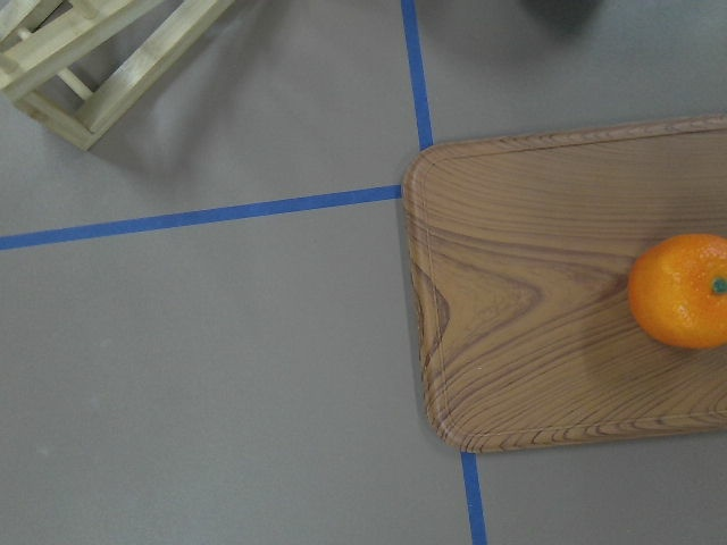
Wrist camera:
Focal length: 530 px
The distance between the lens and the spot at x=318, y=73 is 0.404 metres.
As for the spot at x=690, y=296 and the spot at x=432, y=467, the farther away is the spot at x=432, y=467.
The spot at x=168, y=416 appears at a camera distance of 0.385 metres.
